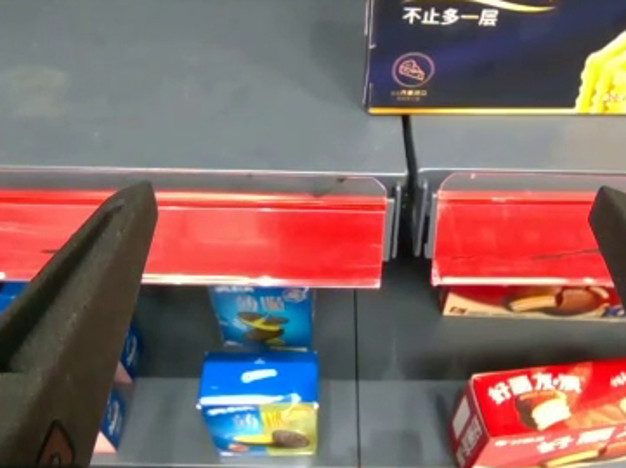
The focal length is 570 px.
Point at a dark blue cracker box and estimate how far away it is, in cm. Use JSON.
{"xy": [257, 396], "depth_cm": 44.4}
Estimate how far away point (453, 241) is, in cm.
22.7
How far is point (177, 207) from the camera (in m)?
0.22
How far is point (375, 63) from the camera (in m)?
0.23
